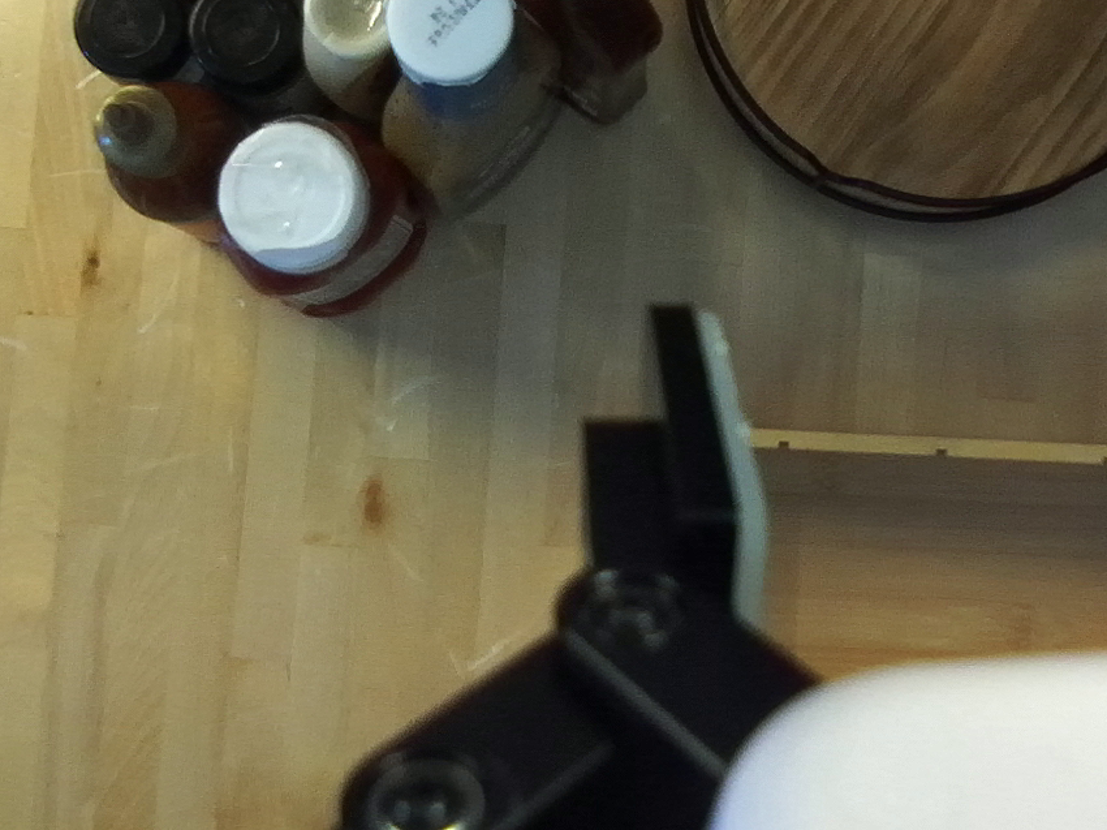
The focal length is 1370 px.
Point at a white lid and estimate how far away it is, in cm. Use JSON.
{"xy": [291, 184], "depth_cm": 49.3}
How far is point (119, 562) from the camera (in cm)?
63.7
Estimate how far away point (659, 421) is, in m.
0.14
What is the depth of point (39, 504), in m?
0.64
